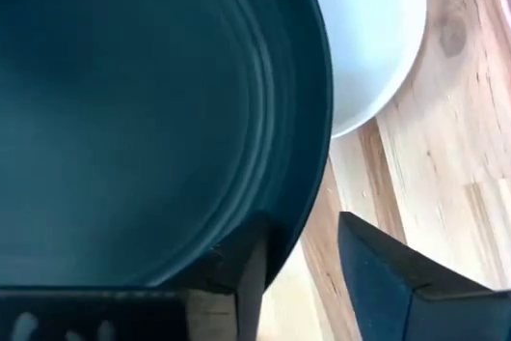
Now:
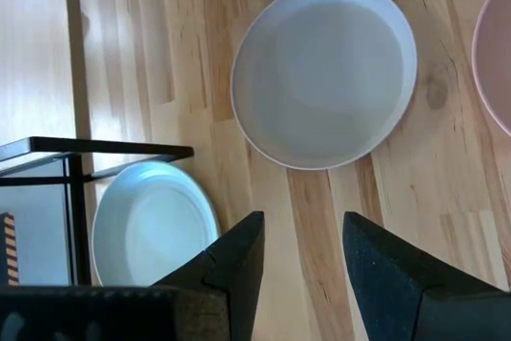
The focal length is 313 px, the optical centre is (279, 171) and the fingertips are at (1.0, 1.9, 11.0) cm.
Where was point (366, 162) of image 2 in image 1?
[371, 129]
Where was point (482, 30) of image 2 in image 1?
out of view
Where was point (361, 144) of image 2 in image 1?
[363, 108]
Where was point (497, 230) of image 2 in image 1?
out of view
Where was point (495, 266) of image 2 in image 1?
out of view
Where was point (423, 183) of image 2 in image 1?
[442, 147]
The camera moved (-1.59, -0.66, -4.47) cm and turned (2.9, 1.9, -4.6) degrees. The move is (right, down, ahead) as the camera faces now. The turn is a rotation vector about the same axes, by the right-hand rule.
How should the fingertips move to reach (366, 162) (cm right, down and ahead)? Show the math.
Match in image 1: (371, 129)
Lens distortion: small
Without the rotation = (371, 129) rotated by (-2.9, -1.9, 4.6) degrees = (362, 152)
Shift in y = 152 − 162 = -10 px
Pixels from centre = 152 − 171 = -19 px
Depth = (focal length × move down − pixels from centre × move ahead) / shift = (313 × (-0.66) − (-19) × (-4.47)) / (-10) = (-206.58 − 84.93) / (-10) = -291.51 / (-10) = 29.2 cm
Right of the camera = (x − centre x) × depth / focal length = (366 − 279) × 29.2 / 313 = 8.1 cm
Down from the camera = (y − centre y) × depth / focal length = (162 − 171) × 29.2 / 313 = -0.8 cm
From the fingertips = (right, down, depth) − fingertips = (8.1, -0.8, 29.2) − (1.0, 1.9, 11.0) = (7.1, -2.7, 18.2) cm
Is that point where the fingertips would close? no
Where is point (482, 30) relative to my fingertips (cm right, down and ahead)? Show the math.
Match in image 1: out of view, so can't triangulate
Depth by eye ≈ 24.5 cm
Right of the camera ≈ 16.1 cm
Down from the camera ≈ -11.2 cm
From the fingertips = (right, down, depth) − fingertips = (16.1, -11.2, 24.5) − (1.0, 1.9, 11.0) = (15.1, -13.1, 13.5) cm
Is that point where the fingertips would close? no
